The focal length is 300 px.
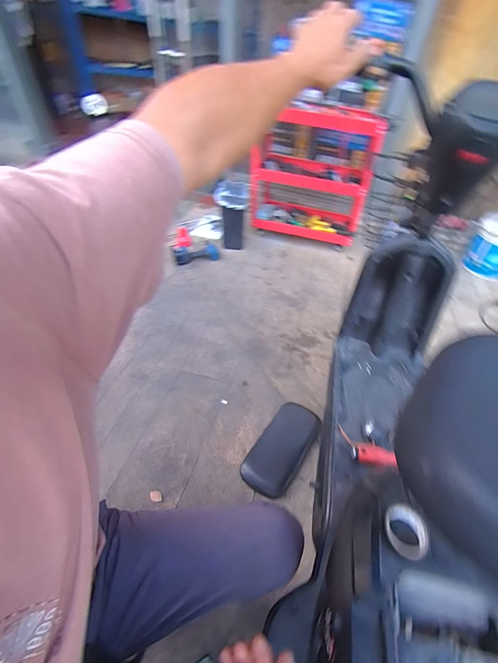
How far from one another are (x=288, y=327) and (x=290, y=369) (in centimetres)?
24.6

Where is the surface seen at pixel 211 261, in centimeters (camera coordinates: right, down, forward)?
(-18.8, -38.6, 169.4)

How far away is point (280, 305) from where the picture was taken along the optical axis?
1.48 m

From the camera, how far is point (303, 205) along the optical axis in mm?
1989

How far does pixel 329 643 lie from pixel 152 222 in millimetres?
470

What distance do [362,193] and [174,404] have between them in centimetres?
151.1

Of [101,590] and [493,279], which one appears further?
[493,279]

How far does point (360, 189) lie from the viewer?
165.2 centimetres

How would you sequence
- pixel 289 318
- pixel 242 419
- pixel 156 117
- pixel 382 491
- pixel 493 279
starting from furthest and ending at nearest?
pixel 493 279 → pixel 289 318 → pixel 242 419 → pixel 382 491 → pixel 156 117

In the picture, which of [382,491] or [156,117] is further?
[382,491]

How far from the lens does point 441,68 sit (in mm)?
1554

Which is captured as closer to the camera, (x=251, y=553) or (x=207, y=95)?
(x=207, y=95)

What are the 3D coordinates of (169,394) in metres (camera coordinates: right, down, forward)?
(-0.268, 0.223, 1.104)

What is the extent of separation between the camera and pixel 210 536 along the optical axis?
467mm

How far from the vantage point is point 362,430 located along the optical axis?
670mm

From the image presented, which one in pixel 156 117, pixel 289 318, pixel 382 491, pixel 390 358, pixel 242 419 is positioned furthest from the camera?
pixel 289 318

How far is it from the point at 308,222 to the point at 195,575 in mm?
1835

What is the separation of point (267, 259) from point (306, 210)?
1.855 ft

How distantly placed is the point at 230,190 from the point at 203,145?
62.97 inches

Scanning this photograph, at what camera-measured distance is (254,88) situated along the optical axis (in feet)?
1.04

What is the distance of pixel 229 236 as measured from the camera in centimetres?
178.8

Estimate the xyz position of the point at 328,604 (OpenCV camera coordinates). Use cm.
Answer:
(9.9, 33.2, 35.3)

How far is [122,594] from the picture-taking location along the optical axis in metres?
0.43
